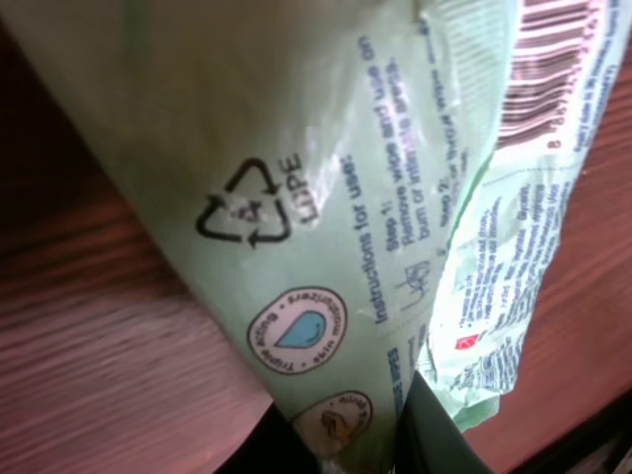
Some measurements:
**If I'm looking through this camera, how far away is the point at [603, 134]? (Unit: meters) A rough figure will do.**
0.12

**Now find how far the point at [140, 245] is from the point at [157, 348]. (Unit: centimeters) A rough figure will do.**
3

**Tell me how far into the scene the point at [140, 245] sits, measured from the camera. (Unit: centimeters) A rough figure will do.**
8

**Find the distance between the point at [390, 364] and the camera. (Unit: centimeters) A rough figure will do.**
7

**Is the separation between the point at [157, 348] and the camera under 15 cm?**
yes

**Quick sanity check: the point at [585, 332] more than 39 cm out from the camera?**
no

